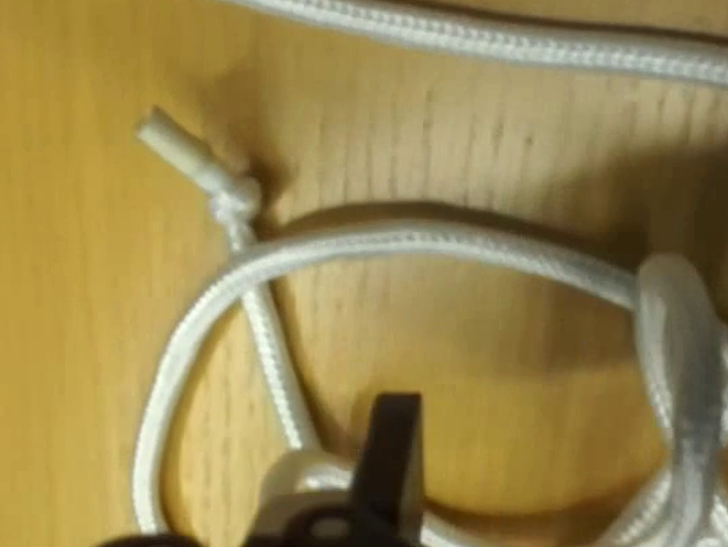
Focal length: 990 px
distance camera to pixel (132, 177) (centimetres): 20.9
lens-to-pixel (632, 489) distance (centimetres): 18.5
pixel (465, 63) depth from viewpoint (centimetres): 17.2
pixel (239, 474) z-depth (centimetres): 22.6
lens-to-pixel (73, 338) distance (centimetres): 23.0
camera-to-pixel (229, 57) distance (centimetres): 19.0
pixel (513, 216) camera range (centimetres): 17.7
